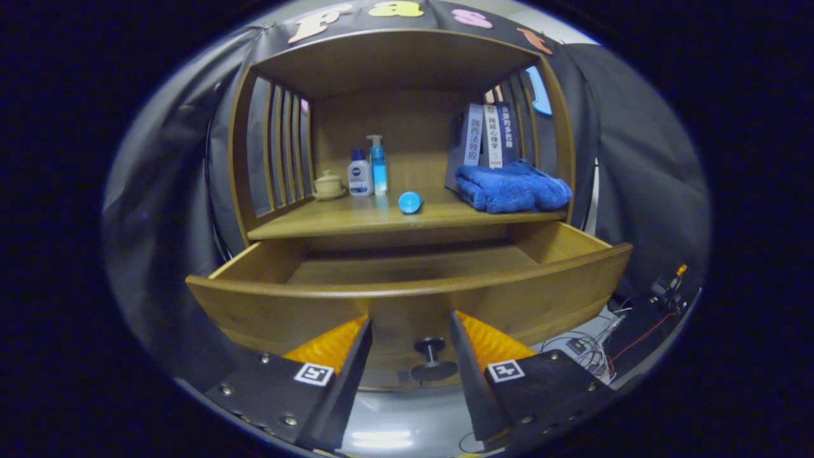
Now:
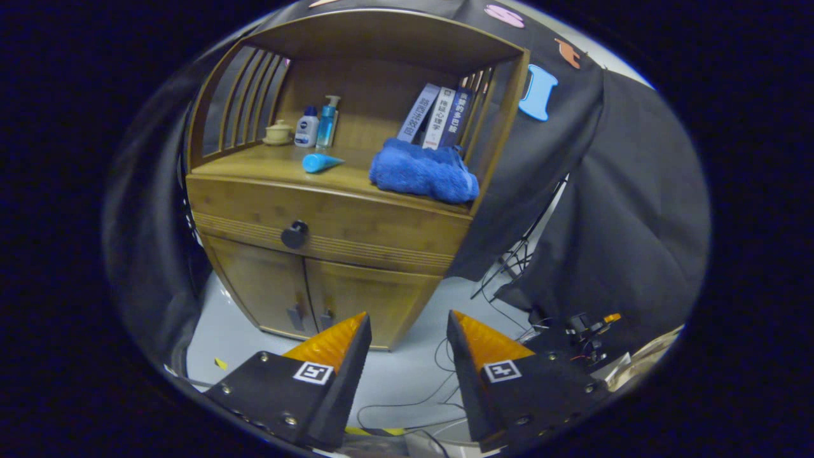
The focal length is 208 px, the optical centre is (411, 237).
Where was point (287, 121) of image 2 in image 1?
[333, 171]
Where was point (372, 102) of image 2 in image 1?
[413, 137]
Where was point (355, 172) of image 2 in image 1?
[448, 206]
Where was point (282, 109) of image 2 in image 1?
[320, 158]
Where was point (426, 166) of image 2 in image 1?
[524, 181]
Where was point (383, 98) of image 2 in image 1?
[422, 131]
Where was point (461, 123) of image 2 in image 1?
[514, 136]
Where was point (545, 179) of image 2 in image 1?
[583, 170]
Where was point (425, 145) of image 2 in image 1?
[491, 166]
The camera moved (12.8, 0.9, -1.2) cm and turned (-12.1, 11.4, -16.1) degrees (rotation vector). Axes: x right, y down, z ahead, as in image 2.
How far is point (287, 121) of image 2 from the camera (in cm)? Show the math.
In image 1: (333, 171)
Lens distortion: too large to triangulate
Depth by eye ≈ 46.4 cm
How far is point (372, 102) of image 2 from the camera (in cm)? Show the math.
In image 1: (413, 137)
Lens distortion: too large to triangulate
Depth by eye ≈ 48.0 cm
